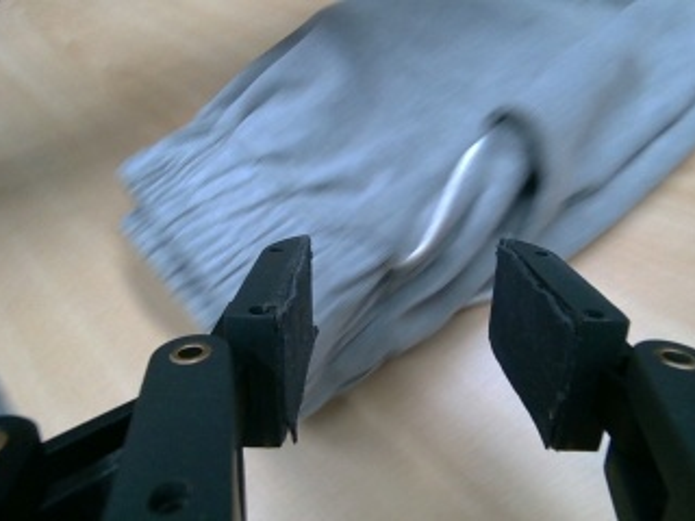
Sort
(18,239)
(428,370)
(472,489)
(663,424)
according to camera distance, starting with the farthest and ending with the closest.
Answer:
(18,239) → (428,370) → (472,489) → (663,424)

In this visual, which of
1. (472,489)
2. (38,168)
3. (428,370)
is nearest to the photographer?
(472,489)

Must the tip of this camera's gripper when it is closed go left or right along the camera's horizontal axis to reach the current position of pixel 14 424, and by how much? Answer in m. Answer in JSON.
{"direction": "left", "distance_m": 0.054}

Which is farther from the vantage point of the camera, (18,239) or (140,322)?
(18,239)

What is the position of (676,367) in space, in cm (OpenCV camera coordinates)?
(4.6, 1.5, 6.3)

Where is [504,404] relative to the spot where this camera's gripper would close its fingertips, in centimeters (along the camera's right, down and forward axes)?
(3.9, 4.1, 4.2)

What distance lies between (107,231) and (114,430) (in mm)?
190

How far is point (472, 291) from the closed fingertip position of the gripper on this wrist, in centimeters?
7.1

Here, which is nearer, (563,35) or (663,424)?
(663,424)

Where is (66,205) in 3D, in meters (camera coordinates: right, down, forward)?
(-0.144, -0.028, 0.246)

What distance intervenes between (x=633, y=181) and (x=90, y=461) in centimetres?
21.0

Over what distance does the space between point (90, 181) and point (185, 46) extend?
12.7 cm

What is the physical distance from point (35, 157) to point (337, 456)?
0.245m

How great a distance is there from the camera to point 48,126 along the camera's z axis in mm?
290

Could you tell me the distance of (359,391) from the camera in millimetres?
164

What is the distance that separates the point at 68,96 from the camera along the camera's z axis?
30.7 cm

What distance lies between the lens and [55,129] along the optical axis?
0.287m

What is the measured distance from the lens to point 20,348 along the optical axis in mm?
198

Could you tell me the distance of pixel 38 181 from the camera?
26.1cm

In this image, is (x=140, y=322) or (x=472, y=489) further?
(x=140, y=322)

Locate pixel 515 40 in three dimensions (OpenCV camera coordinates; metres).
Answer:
(0.091, -0.119, 0.251)

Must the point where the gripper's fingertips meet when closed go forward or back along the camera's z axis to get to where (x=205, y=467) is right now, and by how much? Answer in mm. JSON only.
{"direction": "back", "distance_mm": 61}

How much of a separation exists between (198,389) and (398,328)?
0.358 feet

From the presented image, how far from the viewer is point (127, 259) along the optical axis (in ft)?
0.714

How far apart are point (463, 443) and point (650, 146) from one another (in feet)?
0.505

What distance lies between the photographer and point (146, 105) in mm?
288

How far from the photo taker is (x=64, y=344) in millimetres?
196
